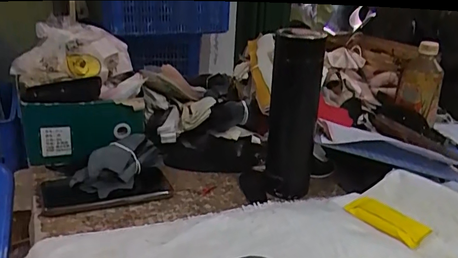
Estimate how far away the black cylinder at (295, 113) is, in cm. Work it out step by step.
Edge pixels: (302, 28), (282, 199)
True size: about 23.4 cm
Apparent size = sqrt((302 - 282)^2 + (199 - 28)^2) = 172 px
Focal length: about 440 px
Depth = focal length * true size / apparent size = 440 * 23.4 / 172 = 59.9 cm
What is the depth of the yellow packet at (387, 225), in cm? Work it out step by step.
Edge pixels: (350, 202), (422, 239)
True size: about 10.3 cm
Apparent size = sqrt((422 - 350)^2 + (239 - 202)^2) = 81 px
Depth = focal length * true size / apparent size = 440 * 10.3 / 81 = 56.0 cm
